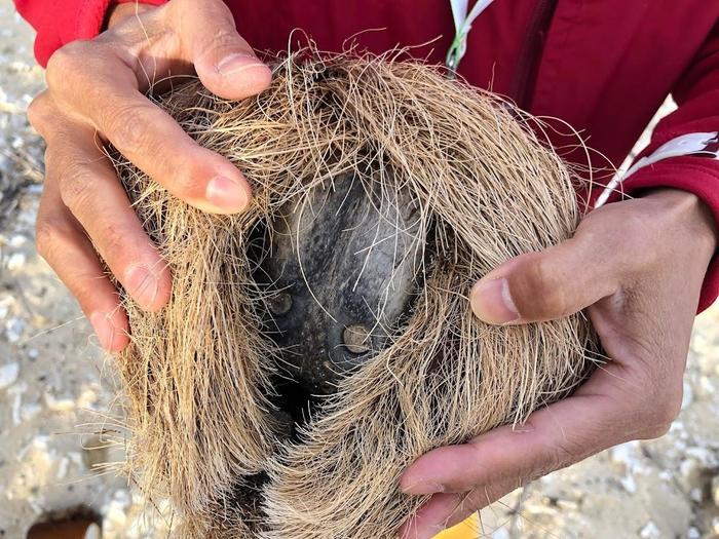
If I'm looking through this camera, how far away is the coconut located at column 417, row 354?
Answer: 39.3 centimeters
Would you mind estimating how wide the coconut located at column 417, row 354 is?
Answer: 18.7 centimeters
